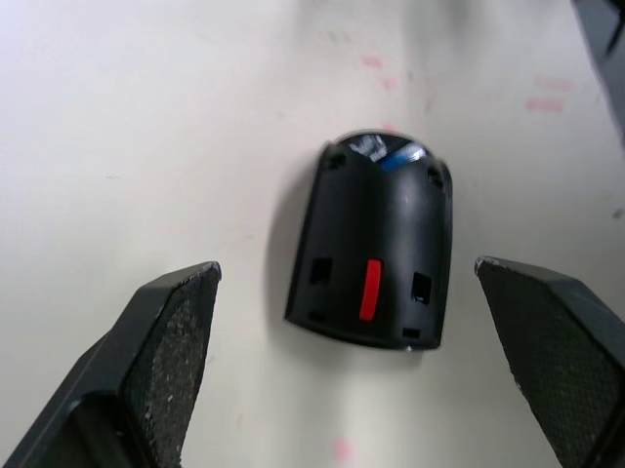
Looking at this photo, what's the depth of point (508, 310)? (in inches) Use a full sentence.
Looking through the camera, point (508, 310) is about 3.5 inches away.
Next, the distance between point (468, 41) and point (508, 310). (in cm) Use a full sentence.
The actual distance between point (468, 41) and point (508, 310) is close to 22.4 centimeters.
